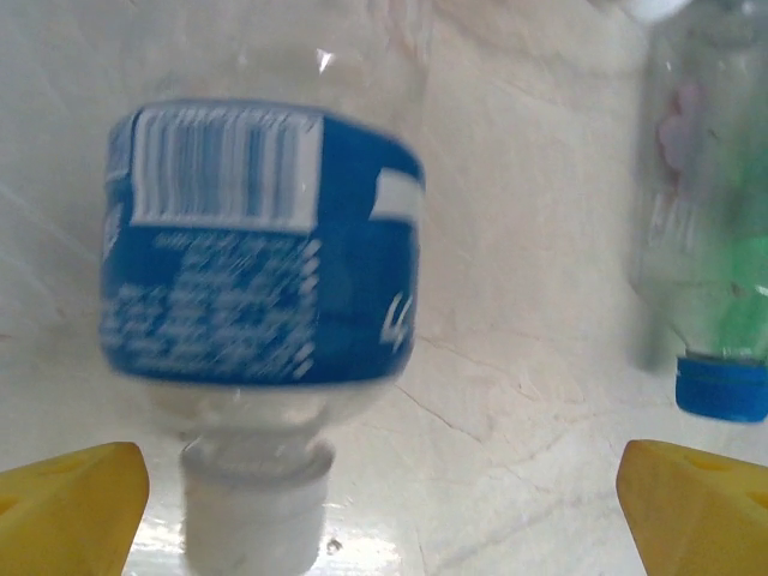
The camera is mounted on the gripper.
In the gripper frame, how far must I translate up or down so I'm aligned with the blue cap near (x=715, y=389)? In the tool frame, the vertical correction needed to align with the blue cap near (x=715, y=389) is 39 millimetres down.
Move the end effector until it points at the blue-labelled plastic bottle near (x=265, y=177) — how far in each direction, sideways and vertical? 17 millimetres to the left and 57 millimetres up should do it.
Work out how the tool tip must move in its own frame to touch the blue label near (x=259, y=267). The blue label near (x=259, y=267) is 18 millimetres to the left, 45 millimetres up and 4 millimetres back.
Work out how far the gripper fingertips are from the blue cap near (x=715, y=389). I estimate 153 millimetres.
